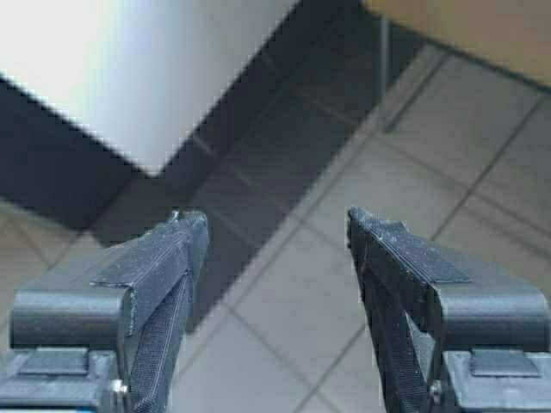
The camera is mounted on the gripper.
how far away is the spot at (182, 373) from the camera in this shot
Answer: About 137.1 centimetres
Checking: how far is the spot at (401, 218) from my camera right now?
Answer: About 128.9 centimetres
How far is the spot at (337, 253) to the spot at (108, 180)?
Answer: About 72.9 centimetres
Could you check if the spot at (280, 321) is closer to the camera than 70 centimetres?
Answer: Nope
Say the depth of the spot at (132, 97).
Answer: About 119.3 centimetres
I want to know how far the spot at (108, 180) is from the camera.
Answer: About 160.8 centimetres
